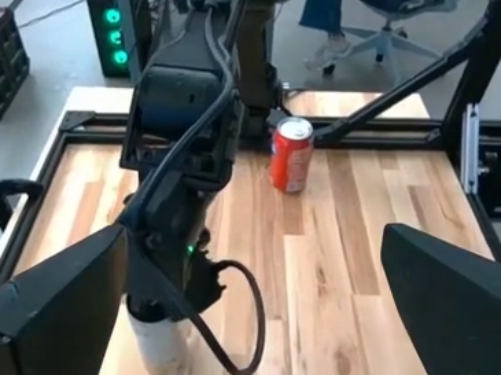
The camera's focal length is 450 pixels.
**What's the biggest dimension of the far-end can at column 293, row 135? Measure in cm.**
12.7 cm

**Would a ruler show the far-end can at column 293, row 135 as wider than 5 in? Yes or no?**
no

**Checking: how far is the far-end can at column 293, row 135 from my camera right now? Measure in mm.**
694 mm

